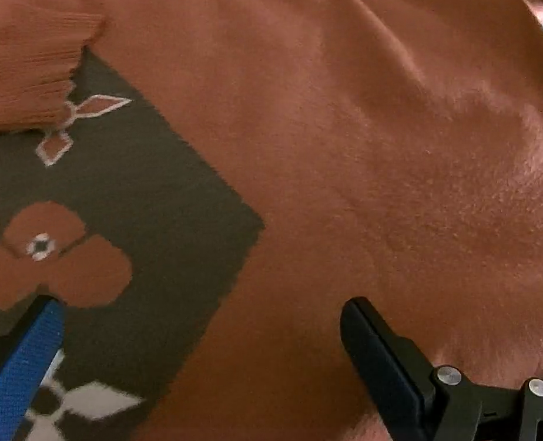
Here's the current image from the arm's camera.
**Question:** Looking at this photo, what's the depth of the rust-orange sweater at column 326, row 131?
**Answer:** It's about 17.0 cm away.

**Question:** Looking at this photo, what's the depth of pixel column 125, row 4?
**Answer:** It's about 17.5 cm away.

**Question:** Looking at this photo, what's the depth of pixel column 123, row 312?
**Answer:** It's about 12.1 cm away.

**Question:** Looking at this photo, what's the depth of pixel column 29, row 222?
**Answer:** It's about 12.4 cm away.

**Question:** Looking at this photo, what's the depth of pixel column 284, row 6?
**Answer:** It's about 19.5 cm away.

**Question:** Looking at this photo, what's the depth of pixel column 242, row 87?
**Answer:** It's about 16.9 cm away.

